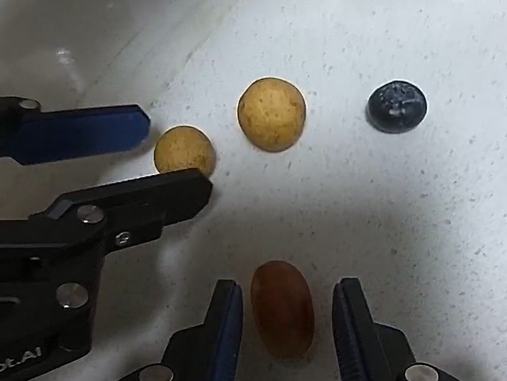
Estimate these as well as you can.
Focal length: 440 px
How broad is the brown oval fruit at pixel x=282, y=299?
1.7 cm
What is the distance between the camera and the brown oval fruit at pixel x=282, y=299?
12.1 cm
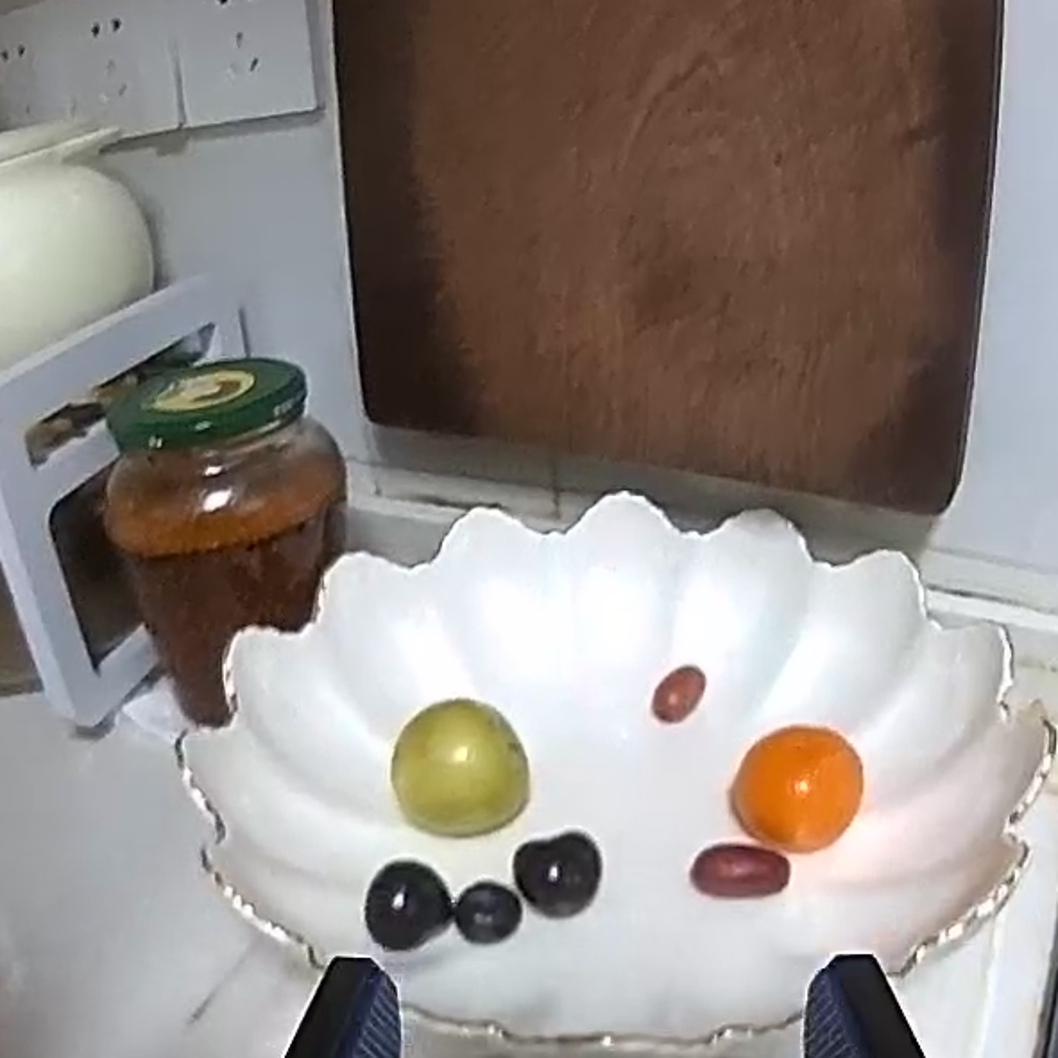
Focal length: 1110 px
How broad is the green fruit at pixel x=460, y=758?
4.7 cm
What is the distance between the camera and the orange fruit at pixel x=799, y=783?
36.4 cm
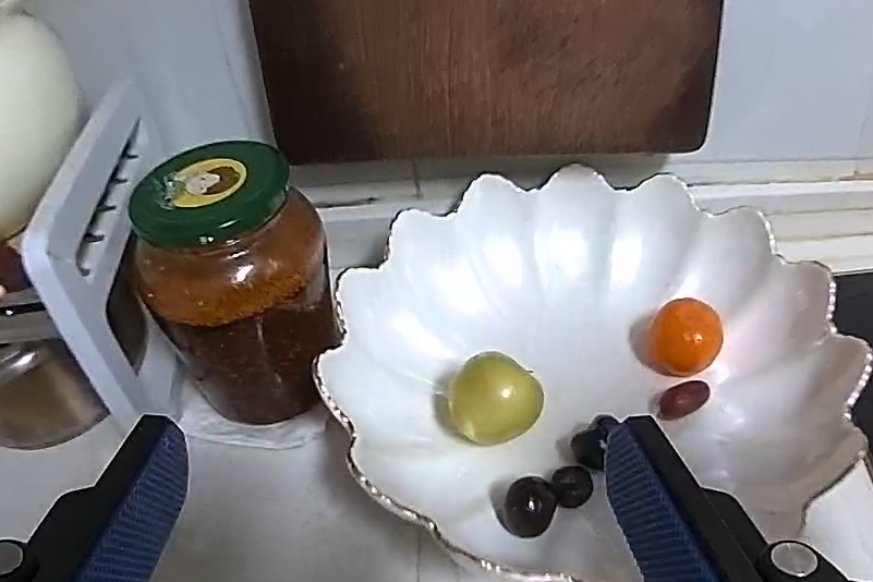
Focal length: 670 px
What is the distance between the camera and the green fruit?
31.7 cm
